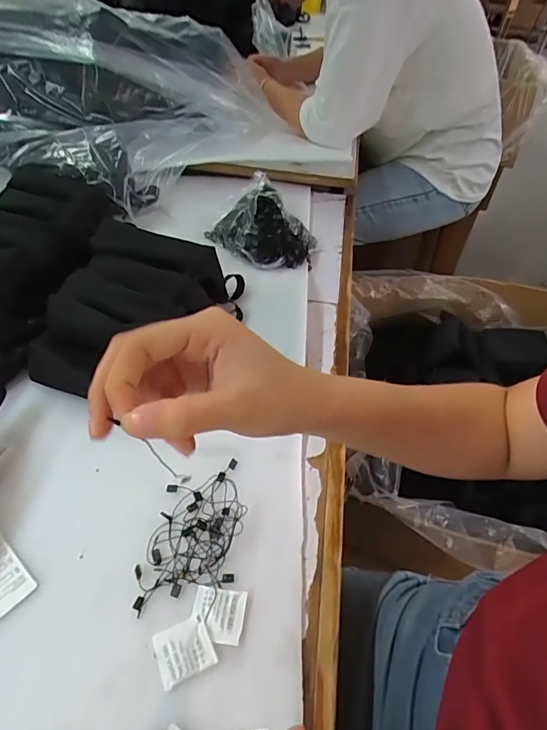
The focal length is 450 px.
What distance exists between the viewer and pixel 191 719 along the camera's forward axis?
0.322 m

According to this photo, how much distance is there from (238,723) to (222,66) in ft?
3.135

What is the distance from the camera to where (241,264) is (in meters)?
0.689

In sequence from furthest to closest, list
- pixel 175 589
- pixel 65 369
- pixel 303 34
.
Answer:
pixel 303 34 → pixel 65 369 → pixel 175 589

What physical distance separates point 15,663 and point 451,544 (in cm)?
49.7

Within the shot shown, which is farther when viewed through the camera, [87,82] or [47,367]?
[87,82]

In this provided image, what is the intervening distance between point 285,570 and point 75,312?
14.05 inches

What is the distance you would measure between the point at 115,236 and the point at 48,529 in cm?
34.8

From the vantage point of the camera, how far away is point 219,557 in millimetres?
398

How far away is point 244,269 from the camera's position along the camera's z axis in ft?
2.210

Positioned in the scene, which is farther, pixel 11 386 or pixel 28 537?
pixel 11 386

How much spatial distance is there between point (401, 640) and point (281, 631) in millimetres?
110

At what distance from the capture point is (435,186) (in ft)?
3.372

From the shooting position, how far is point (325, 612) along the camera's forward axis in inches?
15.06

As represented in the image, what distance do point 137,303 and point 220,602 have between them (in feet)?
1.091

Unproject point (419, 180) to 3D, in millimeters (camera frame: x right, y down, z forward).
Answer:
(336, -424, 1030)

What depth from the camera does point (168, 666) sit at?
13.50 inches

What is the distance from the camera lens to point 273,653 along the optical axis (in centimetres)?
35.4

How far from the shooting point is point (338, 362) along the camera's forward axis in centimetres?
57.0

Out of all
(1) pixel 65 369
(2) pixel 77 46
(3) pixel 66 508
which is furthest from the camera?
(2) pixel 77 46

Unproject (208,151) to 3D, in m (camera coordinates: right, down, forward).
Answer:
(-0.117, -0.389, 0.816)

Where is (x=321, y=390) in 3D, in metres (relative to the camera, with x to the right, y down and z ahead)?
(0.029, 0.015, 0.269)

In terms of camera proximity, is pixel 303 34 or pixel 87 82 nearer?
pixel 87 82
